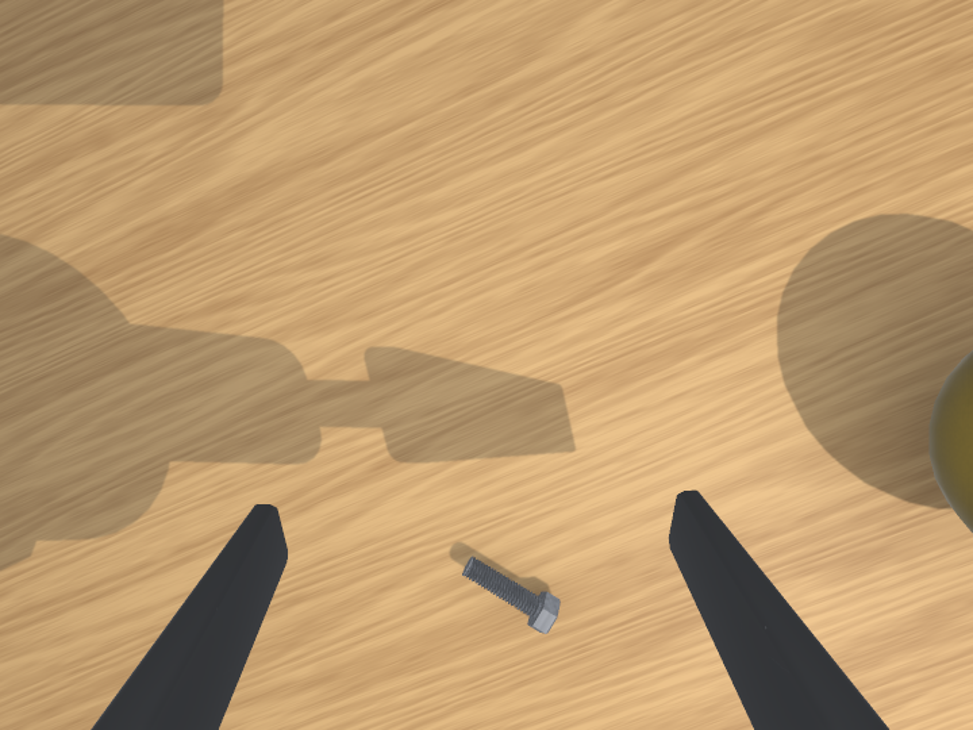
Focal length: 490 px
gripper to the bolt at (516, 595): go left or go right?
right
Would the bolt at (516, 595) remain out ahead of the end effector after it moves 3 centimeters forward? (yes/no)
no
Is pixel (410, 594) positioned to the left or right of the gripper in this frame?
left
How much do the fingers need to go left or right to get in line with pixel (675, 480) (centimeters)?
5.5 centimeters to the right
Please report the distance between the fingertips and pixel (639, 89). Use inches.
4.8 inches
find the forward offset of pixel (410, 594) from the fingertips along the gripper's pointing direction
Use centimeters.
2.2 centimeters
